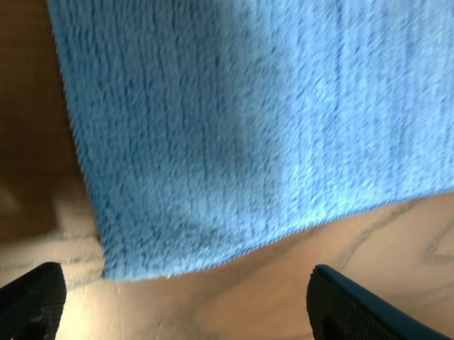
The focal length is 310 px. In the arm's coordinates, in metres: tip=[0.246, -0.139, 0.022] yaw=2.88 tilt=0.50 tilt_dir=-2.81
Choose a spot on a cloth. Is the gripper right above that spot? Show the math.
Cloth: at (273, 116)
Going straight down, the gripper lands at: (160, 255)
Error right in the picture ≈ 0.058 m
Error up in the picture ≈ 0.050 m
Picture right, in the arm's axes = (cos(yaw), sin(yaw)) = (cos(2.88), sin(2.88)) = (-0.966, 0.259)
Picture up, in the arm's axes = (-sin(yaw), cos(yaw)) = (-0.259, -0.966)
Move = error right * picture right + error up * picture up = 0.058 * (-0.966, 0.259) + 0.050 * (-0.259, -0.966) = (-0.069, -0.033) m
Goal = tip + move = (0.246, -0.139) + (-0.069, -0.033) = (0.177, -0.172) m
Distance to move = sqrt((-0.069)^2 + (-0.033)^2) = 0.076 m
Lined up (within 0.02 m)? 0.076 >= 0.02, so no
